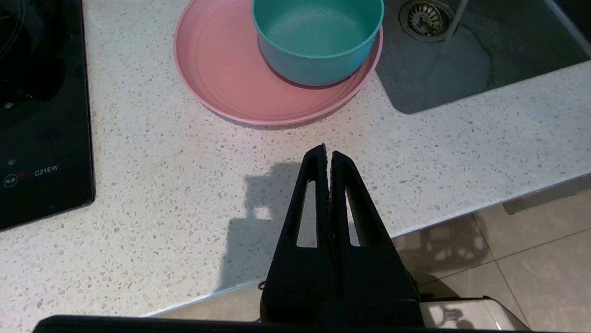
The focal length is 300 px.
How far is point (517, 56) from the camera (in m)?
0.285
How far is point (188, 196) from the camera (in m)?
0.261
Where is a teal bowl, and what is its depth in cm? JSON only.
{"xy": [319, 39], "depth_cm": 30.0}
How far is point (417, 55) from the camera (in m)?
0.292
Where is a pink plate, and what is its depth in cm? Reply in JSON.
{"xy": [221, 64], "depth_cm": 29.4}
